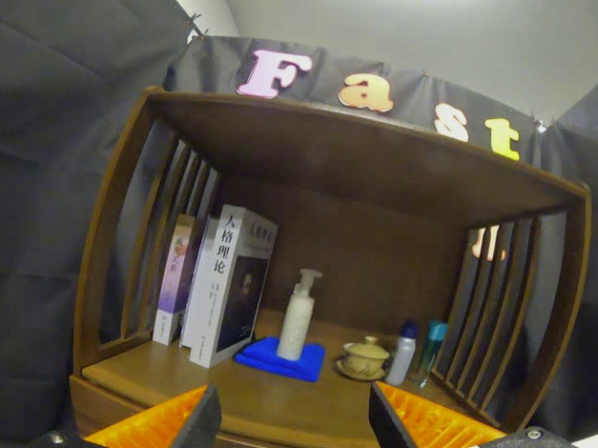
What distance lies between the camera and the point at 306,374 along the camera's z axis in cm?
41.8

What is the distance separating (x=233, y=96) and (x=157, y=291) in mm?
334

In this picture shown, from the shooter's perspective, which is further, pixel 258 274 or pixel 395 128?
pixel 258 274

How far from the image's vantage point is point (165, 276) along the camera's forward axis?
43.3cm

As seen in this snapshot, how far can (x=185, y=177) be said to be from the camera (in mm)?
465

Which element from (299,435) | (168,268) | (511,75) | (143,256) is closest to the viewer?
(299,435)

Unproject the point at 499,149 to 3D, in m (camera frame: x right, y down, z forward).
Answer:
(0.922, -0.426, 1.199)

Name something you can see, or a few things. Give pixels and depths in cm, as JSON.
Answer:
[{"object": "pump bottle", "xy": [299, 315], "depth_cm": 48.3}, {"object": "lidded cup", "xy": [364, 356], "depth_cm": 44.3}, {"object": "tabletop", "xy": [284, 406], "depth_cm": 32.1}]

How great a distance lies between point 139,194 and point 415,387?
971 mm

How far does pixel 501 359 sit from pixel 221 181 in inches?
24.60

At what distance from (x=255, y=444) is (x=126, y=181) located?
1.100ft

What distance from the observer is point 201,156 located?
506mm

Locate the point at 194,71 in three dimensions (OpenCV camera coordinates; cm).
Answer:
(-43.2, -75.3, 112.6)

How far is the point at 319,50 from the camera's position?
1289mm

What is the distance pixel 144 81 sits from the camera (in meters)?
0.973

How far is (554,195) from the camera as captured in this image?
0.991 ft

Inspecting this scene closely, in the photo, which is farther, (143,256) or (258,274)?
(258,274)

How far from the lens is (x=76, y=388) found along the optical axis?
0.785 feet
